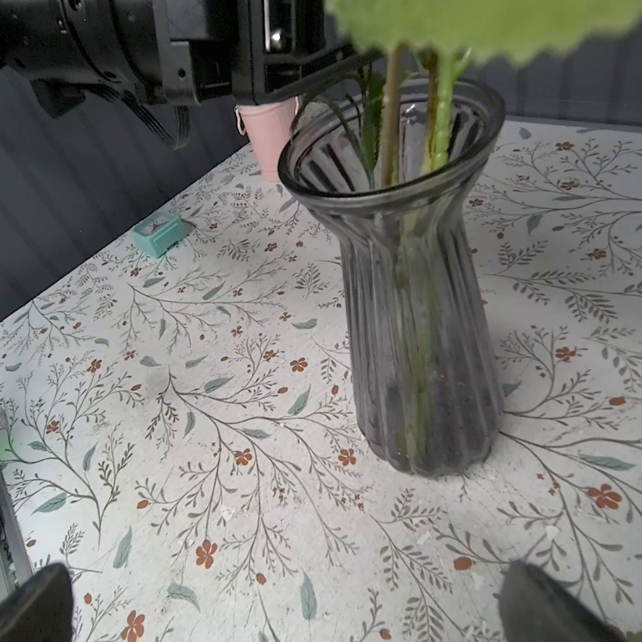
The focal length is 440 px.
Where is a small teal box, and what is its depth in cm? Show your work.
Location: (162, 227)
Endpoints: (140, 247), (178, 216)
Size in pixels = sqrt((178 - 140)^2 + (247 - 216)^2) = 49 px
Real size: about 6.9 cm
Distance from the camera = focal length * real size / size in pixels = 440 * 6.9 / 49 = 62.0 cm
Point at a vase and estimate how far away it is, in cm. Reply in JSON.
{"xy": [421, 354], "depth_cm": 24.6}
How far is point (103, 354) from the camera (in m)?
0.529
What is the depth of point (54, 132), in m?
0.668
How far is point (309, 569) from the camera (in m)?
0.295
